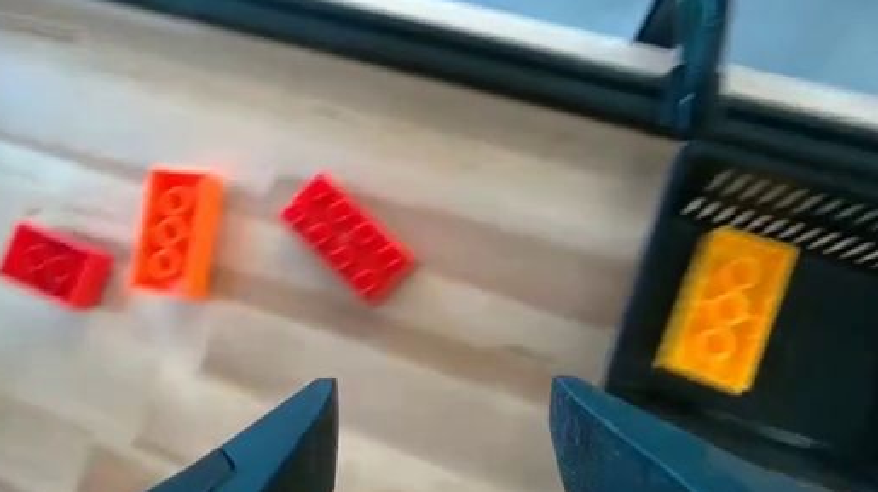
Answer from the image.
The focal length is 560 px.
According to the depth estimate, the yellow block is 24 cm from the camera.
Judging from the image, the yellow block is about 7 cm long.
